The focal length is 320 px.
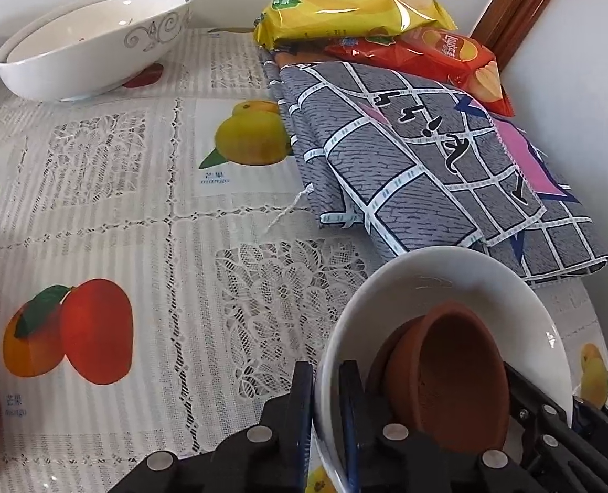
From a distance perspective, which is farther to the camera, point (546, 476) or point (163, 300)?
point (163, 300)

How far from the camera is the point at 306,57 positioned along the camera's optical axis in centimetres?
28.2

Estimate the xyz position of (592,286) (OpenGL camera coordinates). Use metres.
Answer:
(0.396, -0.039, -0.312)

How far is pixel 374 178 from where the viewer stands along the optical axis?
0.495ft

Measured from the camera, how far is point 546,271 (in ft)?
0.627

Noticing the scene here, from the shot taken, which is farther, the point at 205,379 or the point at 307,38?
the point at 307,38

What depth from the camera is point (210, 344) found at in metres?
0.139

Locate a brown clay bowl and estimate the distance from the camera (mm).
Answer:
[455, 381], 123 mm

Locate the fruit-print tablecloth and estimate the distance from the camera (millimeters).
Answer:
(118, 196), 169 millimeters

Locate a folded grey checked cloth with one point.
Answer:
(434, 171)

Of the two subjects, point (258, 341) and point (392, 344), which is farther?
point (258, 341)

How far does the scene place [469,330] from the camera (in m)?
0.122

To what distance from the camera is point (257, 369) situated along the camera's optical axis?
138 millimetres

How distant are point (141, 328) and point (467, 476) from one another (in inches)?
5.59

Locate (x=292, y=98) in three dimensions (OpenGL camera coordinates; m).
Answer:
(-0.009, 0.099, -0.199)

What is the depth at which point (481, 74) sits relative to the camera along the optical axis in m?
0.259

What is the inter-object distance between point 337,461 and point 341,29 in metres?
0.321

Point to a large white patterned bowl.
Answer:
[93, 45]

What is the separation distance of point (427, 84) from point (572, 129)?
0.291m

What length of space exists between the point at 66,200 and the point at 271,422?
0.179m

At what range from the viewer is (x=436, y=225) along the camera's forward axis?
133 mm
